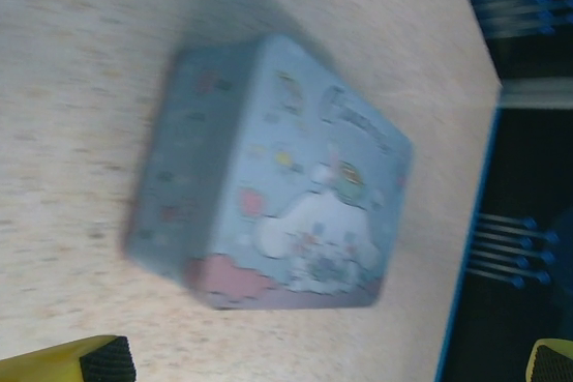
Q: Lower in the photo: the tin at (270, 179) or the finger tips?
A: the finger tips
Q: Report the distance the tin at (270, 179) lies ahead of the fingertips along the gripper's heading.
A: 10.8 cm
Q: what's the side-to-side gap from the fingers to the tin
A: left 2.7 cm
